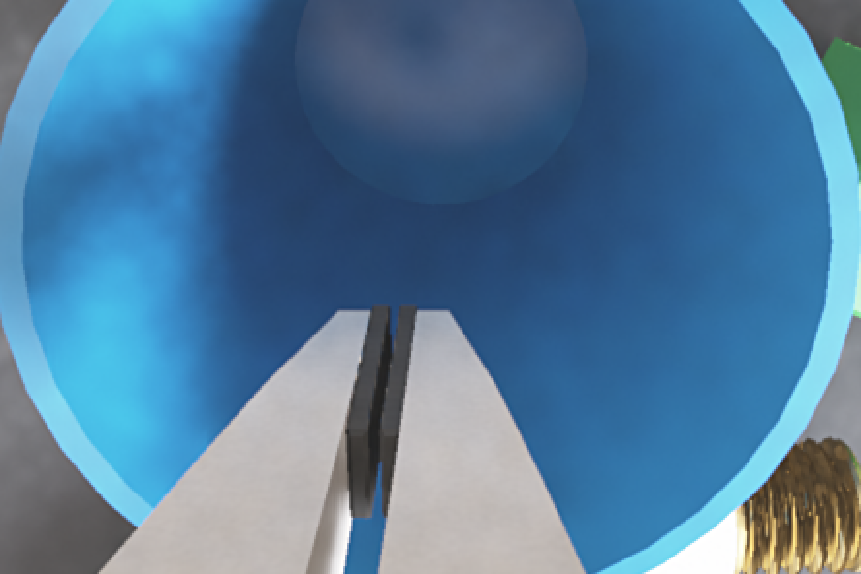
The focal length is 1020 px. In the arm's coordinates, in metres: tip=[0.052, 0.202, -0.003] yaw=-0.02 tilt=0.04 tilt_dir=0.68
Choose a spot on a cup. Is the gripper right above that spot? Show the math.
Cup: pixel (435, 169)
Where the gripper would land: (417, 138)
Offset right in the picture ≈ 0.003 m
Offset up in the picture ≈ -0.006 m
Picture right, in the arm's axes = (cos(yaw), sin(yaw)) = (cos(-0.02), sin(-0.02)) = (1.000, -0.020)
Picture up, in the arm's axes = (-sin(yaw), cos(yaw)) = (0.020, 1.000)
Move = offset right × picture right + offset up × picture up = 0.003 × (1.000, -0.020) + (-0.006) × (0.020, 1.000) = (0.003, -0.006) m
Target = tip + move = (0.052, 0.202) + (0.003, -0.006) = (0.055, 0.196) m
Length of the move = √(0.003² + (-0.006)²) = 0.007 m
Lined up (within 0.02 m)? 0.007 < 0.02, so yes
